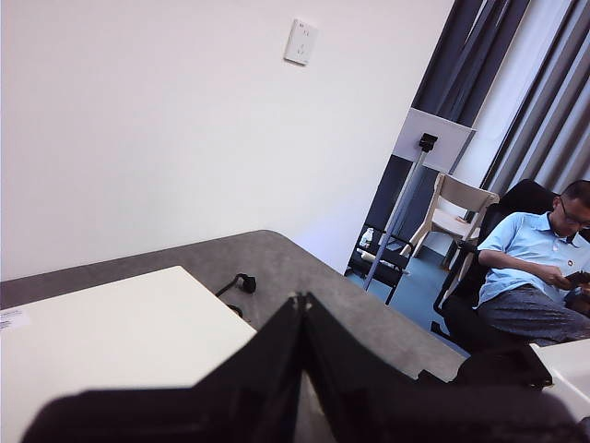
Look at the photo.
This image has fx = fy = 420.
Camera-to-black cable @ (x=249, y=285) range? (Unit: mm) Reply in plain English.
892 mm.
